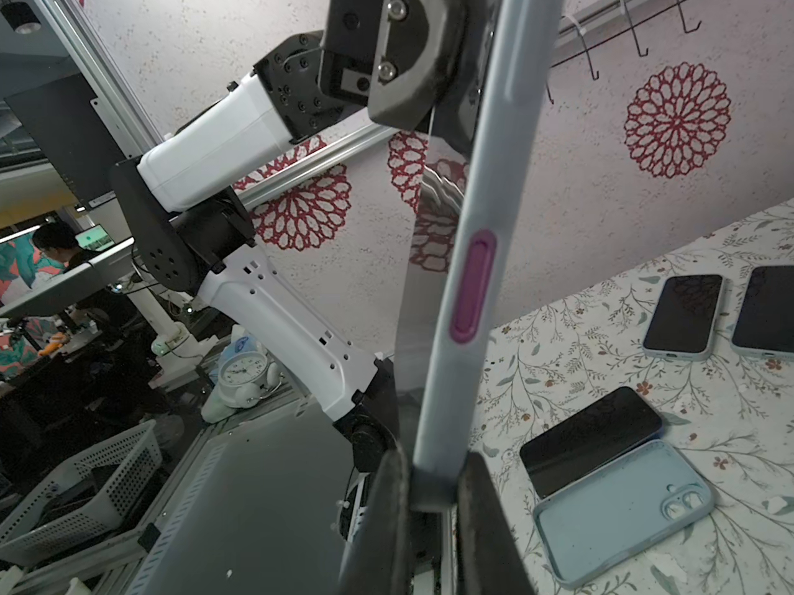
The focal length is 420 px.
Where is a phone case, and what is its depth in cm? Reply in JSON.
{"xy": [644, 495], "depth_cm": 38.0}
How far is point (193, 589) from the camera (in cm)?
53.4
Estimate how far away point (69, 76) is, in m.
0.743
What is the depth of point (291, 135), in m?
0.298
